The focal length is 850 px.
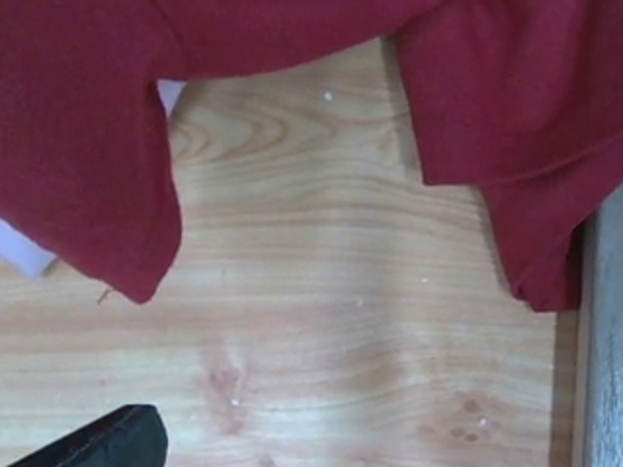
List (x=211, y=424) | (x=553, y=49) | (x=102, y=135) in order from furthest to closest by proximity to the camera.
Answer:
(x=211, y=424) > (x=553, y=49) > (x=102, y=135)

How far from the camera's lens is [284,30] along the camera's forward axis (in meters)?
0.219

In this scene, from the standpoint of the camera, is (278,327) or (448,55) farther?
(278,327)

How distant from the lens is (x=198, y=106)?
33.3cm

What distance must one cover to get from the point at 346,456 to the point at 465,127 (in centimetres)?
12.6

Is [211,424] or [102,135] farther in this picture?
[211,424]

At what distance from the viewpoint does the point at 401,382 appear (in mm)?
308

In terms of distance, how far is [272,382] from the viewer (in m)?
0.314

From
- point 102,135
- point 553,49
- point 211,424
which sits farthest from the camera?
point 211,424

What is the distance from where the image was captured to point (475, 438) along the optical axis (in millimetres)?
301

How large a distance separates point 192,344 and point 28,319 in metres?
0.064

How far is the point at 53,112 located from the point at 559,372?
0.211m

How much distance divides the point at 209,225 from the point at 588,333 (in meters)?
0.145

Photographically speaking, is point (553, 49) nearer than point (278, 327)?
Yes

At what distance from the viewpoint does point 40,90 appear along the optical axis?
0.150 metres

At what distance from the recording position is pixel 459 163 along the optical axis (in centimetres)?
28.7

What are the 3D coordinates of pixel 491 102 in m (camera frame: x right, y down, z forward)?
(0.062, -0.044, 0.291)

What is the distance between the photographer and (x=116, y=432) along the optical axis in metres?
0.130

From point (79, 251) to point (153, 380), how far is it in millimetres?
140

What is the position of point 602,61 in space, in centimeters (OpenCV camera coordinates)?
(9.7, -5.7, 27.8)

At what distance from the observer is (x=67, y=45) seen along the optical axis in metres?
0.151

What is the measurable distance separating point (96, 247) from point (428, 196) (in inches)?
6.13

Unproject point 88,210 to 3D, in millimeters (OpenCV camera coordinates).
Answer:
(-44, -4, 177)
